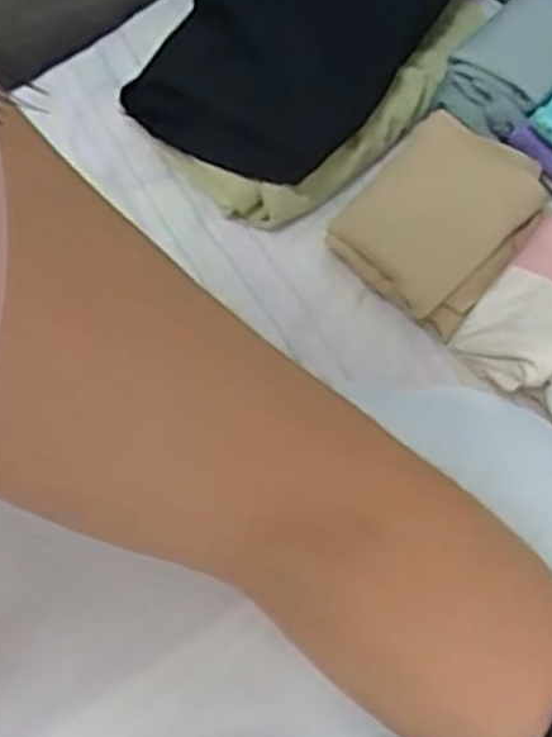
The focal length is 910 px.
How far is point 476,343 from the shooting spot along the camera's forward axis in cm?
49.1

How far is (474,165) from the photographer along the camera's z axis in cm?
51.8

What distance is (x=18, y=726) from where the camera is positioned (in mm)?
363

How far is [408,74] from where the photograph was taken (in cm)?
57.5

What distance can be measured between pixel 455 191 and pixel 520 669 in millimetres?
302

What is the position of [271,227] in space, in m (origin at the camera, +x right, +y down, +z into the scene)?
(-0.002, -0.088, 0.566)

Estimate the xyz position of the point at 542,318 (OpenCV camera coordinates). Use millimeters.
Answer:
(143, -27, 475)

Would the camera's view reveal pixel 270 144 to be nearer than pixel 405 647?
No

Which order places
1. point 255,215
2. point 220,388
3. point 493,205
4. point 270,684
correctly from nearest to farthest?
point 220,388 → point 270,684 → point 493,205 → point 255,215

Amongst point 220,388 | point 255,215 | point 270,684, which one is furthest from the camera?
point 255,215

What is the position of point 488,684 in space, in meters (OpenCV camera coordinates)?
(0.069, 0.103, 0.291)

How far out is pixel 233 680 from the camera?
0.345 metres

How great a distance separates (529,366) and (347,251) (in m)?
0.137

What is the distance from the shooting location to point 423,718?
303mm

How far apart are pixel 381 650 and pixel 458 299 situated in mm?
257

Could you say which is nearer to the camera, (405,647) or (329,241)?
(405,647)

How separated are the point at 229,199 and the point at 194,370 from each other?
1.049ft

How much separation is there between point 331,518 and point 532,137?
332 millimetres

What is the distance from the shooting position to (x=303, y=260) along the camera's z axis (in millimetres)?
557

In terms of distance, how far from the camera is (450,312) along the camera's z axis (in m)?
0.510

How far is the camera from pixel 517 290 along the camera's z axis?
49.4 centimetres

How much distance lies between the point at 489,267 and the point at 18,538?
0.293m

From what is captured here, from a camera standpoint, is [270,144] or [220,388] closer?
[220,388]
